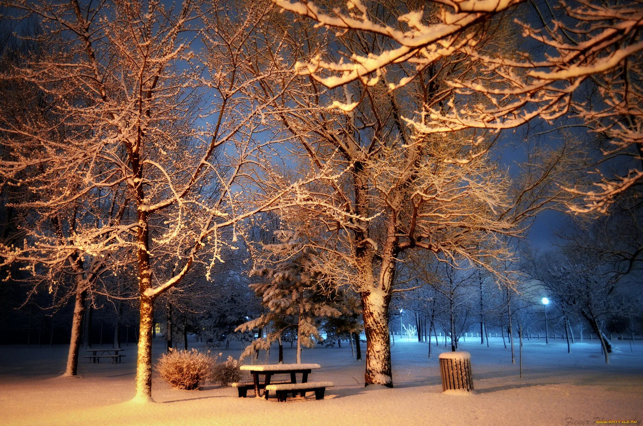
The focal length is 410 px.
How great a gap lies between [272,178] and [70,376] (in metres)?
10.5

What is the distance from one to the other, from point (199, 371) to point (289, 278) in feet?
24.9

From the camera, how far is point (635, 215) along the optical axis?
13.0m

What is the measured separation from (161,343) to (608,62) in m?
54.7

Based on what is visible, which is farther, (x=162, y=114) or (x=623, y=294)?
(x=623, y=294)

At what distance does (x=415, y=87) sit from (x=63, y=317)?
4643 cm

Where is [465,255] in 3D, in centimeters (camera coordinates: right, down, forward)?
(356, 106, 1003)

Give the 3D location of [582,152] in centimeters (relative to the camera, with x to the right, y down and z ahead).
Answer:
(712, -164, 1109)

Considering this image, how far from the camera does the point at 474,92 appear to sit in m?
7.13

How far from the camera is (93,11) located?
870cm

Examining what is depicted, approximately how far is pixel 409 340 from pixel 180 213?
56.2 m

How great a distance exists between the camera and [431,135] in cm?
897

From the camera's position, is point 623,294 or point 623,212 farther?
point 623,294

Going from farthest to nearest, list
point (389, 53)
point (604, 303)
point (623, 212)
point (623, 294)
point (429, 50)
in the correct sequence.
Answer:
point (623, 294) → point (604, 303) → point (623, 212) → point (429, 50) → point (389, 53)

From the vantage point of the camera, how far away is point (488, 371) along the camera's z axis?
1803 cm

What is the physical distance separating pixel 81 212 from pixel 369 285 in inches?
465

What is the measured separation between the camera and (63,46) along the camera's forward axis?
14875 millimetres

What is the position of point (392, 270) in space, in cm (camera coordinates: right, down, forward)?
(195, 160, 1123)

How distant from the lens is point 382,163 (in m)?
9.43

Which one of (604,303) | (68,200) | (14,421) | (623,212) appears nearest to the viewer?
(14,421)

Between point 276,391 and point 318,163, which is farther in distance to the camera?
point 318,163

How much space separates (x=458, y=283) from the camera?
2566 centimetres

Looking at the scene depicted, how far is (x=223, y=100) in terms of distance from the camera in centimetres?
871
